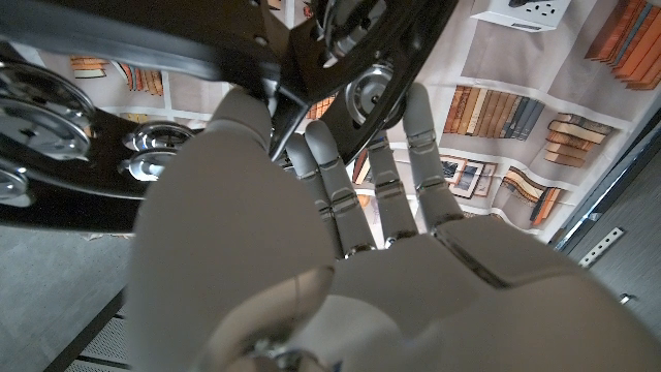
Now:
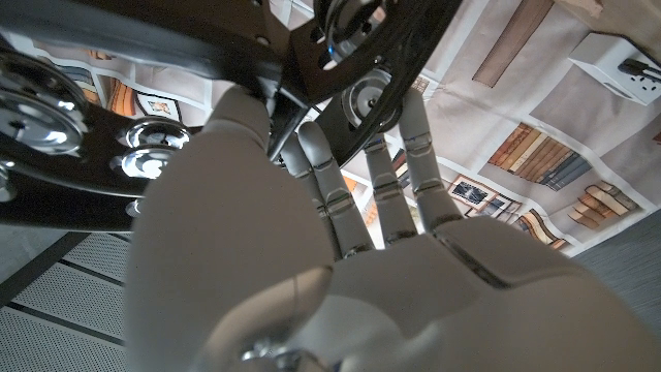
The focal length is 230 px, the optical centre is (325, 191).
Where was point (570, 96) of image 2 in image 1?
[490, 47]
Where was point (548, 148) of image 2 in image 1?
[495, 100]
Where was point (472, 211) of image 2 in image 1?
[450, 186]
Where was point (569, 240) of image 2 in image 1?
[563, 186]
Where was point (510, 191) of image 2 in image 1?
[478, 154]
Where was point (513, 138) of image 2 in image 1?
[457, 102]
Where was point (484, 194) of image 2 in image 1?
[455, 165]
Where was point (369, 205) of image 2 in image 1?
hidden
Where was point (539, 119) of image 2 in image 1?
[473, 77]
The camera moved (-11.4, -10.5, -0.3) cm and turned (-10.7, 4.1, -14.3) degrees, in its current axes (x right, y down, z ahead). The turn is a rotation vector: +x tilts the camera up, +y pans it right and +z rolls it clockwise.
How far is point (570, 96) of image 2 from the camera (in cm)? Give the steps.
In image 1: (490, 47)
Lens distortion: small, but non-square pixels can throw off triangulation
Estimated depth ≈ 48.4 cm
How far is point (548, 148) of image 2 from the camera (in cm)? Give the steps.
In image 1: (495, 100)
Lens distortion: small, but non-square pixels can throw off triangulation
Estimated depth ≈ 54.5 cm
